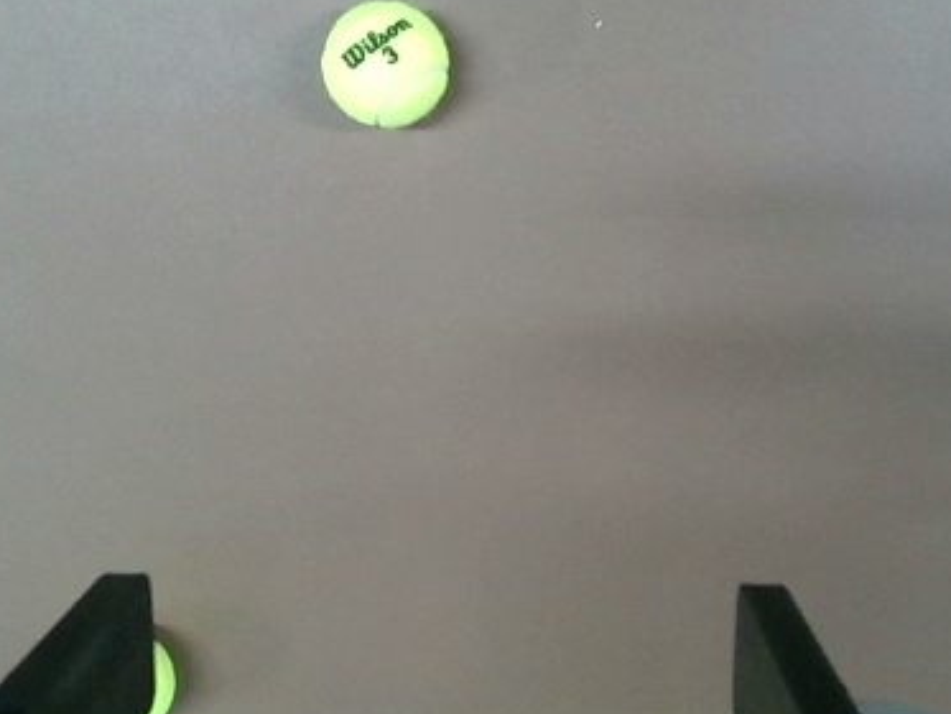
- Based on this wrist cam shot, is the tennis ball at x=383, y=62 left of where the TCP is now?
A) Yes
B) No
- A)
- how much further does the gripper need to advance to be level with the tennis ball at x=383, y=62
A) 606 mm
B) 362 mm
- B)
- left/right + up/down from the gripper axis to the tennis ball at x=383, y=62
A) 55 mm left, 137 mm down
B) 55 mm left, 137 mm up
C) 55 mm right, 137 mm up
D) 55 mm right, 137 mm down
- B)
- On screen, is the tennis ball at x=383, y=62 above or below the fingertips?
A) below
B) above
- B)
